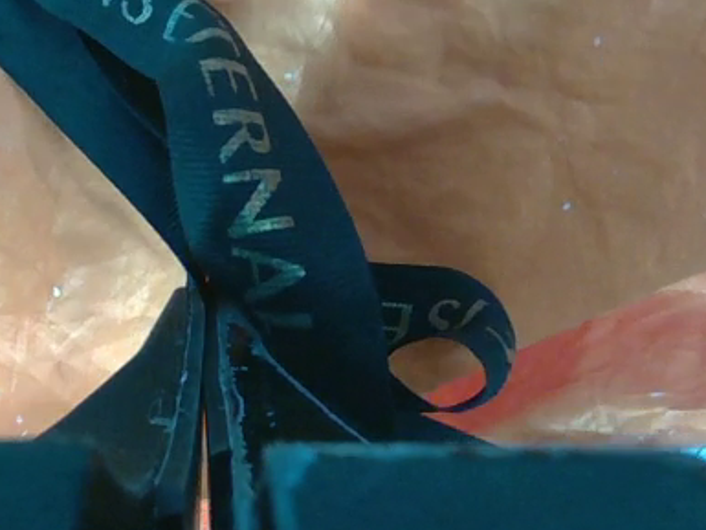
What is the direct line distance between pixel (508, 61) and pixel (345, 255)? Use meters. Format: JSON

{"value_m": 0.051}

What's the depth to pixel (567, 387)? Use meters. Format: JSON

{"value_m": 0.161}

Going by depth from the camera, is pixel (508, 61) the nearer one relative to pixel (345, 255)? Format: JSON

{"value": false}

